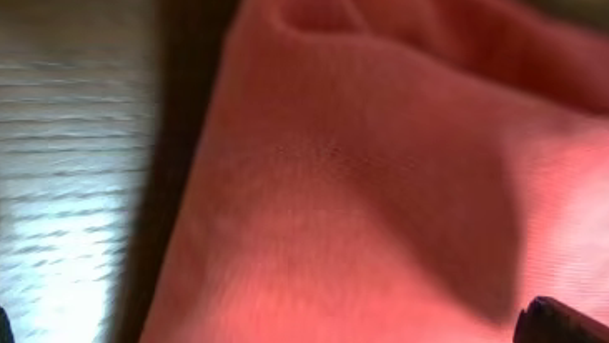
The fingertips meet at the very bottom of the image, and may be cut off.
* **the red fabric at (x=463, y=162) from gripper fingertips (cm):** 6
